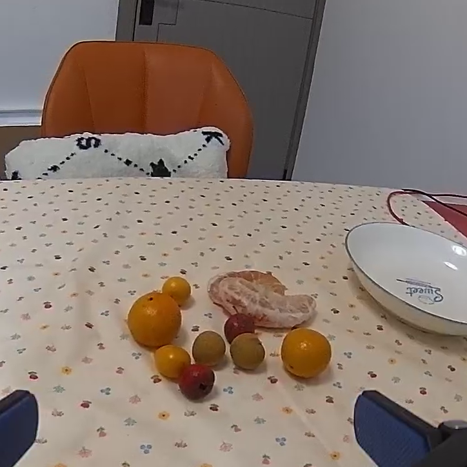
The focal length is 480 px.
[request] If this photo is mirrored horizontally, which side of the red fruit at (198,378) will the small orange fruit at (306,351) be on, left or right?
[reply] left
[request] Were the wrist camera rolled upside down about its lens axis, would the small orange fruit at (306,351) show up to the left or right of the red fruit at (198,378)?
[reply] left
